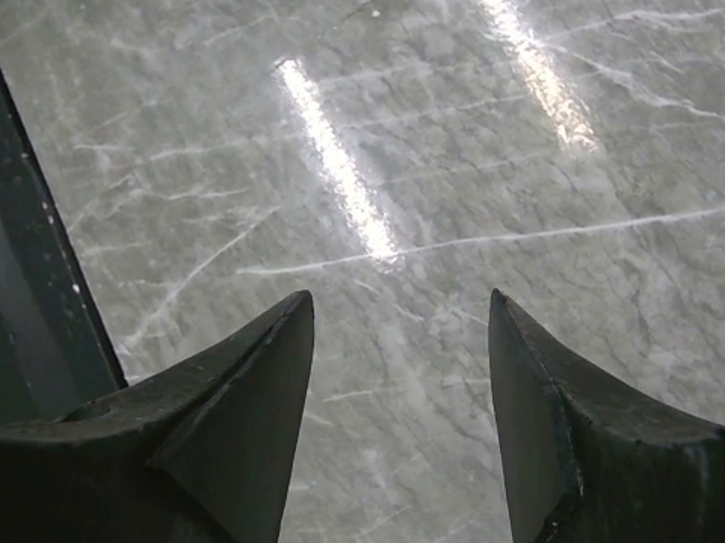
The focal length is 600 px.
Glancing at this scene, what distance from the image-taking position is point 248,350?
10.8cm

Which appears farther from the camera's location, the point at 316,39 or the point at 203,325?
the point at 203,325

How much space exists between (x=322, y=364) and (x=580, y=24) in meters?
0.23

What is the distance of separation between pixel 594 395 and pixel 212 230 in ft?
1.06

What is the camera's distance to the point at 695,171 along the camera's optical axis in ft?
0.90

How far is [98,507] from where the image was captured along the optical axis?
0.191 feet

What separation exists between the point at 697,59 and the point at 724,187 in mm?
66

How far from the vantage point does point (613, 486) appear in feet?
0.17

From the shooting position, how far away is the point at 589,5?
0.957ft

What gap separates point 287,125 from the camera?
0.36 m

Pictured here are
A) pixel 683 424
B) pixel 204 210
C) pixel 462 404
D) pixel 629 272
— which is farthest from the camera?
pixel 204 210

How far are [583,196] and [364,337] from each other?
0.14 metres

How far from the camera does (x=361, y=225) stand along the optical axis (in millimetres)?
340

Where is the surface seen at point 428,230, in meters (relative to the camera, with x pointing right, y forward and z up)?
(0.036, 0.325, 0.023)

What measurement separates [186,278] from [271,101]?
12.2 cm

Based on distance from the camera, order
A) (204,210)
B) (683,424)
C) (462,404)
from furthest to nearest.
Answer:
1. (204,210)
2. (462,404)
3. (683,424)

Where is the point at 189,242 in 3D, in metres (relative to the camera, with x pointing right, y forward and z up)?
(-0.107, 0.382, 0.019)

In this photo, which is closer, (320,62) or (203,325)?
(320,62)

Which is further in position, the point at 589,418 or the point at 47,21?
the point at 47,21

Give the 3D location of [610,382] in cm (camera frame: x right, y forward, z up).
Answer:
(3.8, 8.8, -1.7)

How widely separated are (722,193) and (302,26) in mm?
252

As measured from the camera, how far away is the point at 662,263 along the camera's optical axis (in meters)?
0.28

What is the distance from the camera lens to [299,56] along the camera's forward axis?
0.35 meters
